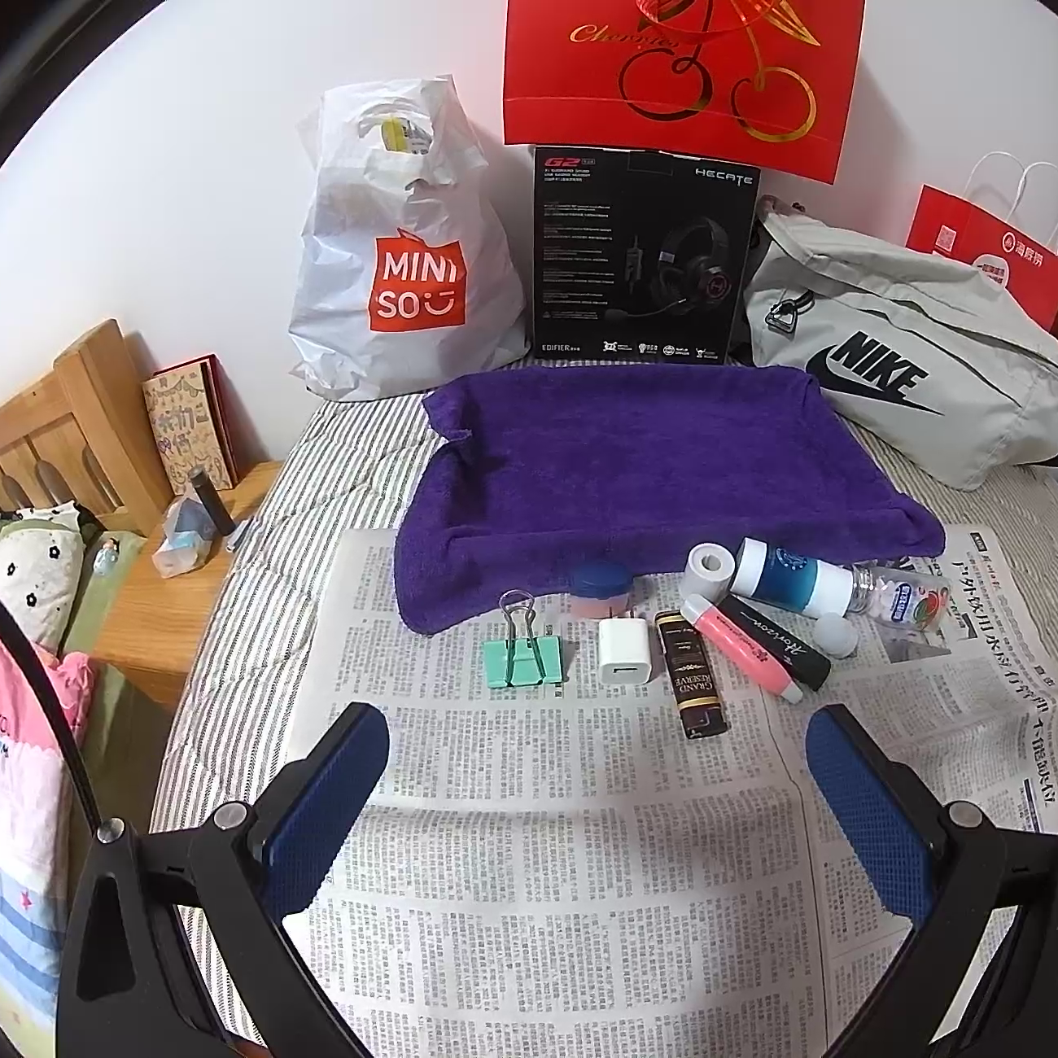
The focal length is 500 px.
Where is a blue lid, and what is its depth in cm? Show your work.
Pixel: (595, 578)
Endpoints: (570, 579), (632, 579)
Size in the image = 632 - 570 = 62 px
True size ≈ 3.5 cm
Depth = focal length * true size / size in the image = 500 * 3.5 / 62 = 28.2 cm
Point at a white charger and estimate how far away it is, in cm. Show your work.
Pixel: (622, 637)
Endpoints: (625, 617), (625, 684)
Size in the image = 684 - 617 = 67 px
True size ≈ 3.7 cm
Depth = focal length * true size / size in the image = 500 * 3.7 / 67 = 27.6 cm
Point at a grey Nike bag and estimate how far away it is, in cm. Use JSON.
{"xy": [915, 347], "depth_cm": 36.8}
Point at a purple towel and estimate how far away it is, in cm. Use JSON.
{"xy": [558, 468], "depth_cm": 38.0}
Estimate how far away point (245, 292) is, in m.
0.47
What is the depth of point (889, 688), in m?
0.27
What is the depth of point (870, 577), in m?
0.29
